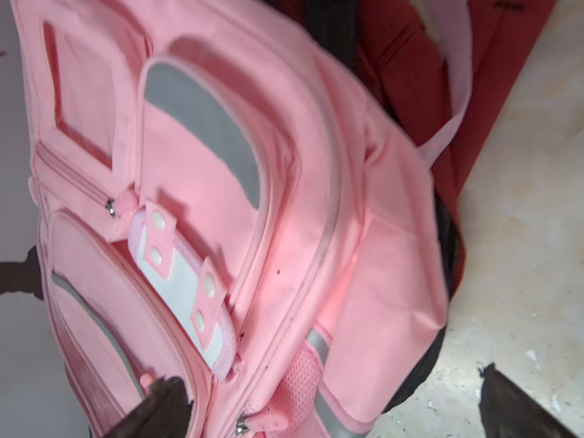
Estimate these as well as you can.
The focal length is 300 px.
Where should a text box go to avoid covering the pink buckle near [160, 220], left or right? right
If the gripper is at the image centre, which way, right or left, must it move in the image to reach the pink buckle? left
